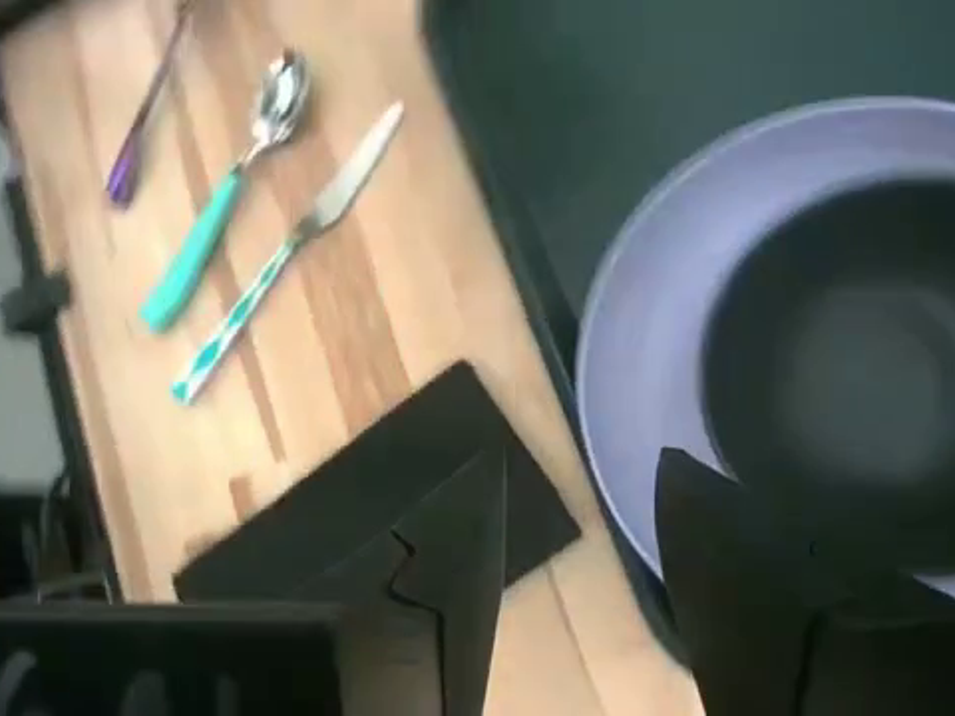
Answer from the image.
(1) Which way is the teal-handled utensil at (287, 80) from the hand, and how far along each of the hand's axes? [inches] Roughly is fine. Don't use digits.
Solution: Six inches left, three inches up, fourteen inches forward.
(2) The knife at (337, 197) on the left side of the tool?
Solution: Yes.
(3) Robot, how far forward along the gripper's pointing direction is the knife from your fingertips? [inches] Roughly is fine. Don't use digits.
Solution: Twelve inches.
